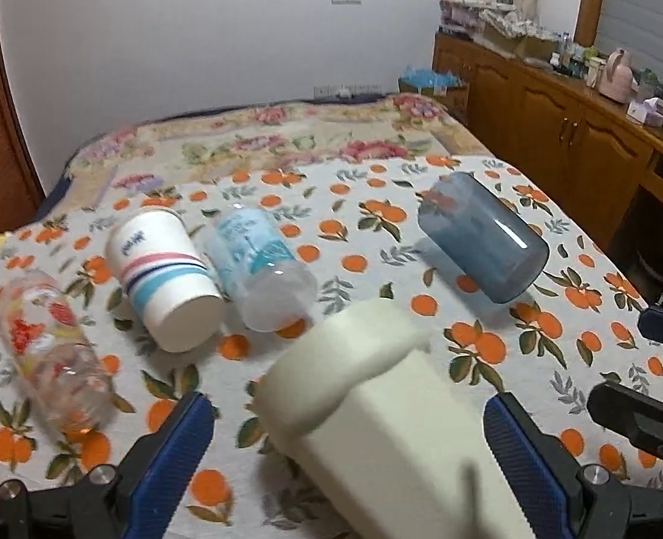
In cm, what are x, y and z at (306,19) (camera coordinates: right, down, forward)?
(-15.6, -139.5, 174.7)

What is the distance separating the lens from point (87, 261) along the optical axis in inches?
11.87

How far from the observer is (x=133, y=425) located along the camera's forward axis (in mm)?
196

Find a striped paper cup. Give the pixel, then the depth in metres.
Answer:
[165, 280], 0.213 metres

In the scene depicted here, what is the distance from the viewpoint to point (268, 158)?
39.62 inches

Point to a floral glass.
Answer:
(53,353)

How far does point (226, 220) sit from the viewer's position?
255 mm

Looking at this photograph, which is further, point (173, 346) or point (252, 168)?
point (252, 168)

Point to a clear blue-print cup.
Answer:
[262, 267]

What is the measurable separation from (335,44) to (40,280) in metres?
2.145

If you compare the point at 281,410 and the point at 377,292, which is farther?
the point at 377,292

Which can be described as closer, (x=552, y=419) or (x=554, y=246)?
(x=552, y=419)

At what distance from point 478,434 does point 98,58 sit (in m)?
2.266

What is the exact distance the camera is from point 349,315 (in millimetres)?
151

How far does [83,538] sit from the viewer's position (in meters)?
0.046

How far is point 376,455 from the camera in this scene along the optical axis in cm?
12.4

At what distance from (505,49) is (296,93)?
3.952ft

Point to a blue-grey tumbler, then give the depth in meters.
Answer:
(484,237), 0.260 meters

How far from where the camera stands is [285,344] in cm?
24.8

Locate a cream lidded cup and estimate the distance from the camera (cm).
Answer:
[402,450], 12.1 cm

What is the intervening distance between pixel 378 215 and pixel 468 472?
274 mm

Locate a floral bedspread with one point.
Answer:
(293, 134)

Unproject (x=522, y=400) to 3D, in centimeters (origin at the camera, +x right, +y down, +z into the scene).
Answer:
(12.8, 8.7, 21.6)
